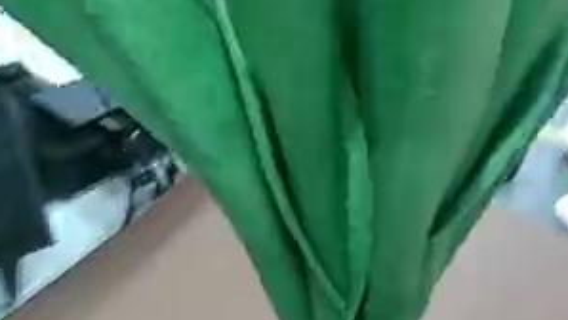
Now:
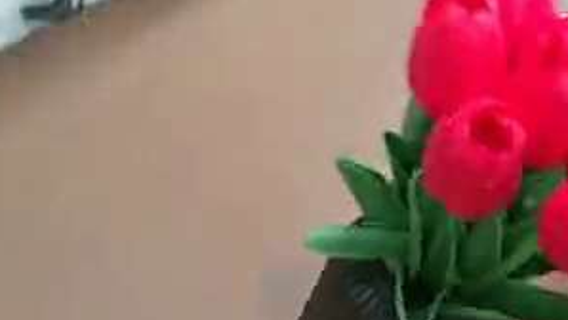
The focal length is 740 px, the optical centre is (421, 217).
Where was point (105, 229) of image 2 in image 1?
out of view
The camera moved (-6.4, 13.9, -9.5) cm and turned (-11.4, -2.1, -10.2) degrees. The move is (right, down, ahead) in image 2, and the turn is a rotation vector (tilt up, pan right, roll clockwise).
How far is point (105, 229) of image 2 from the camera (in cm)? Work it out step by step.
Match in image 1: out of view, so can't triangulate
Depth ≈ 52.9 cm
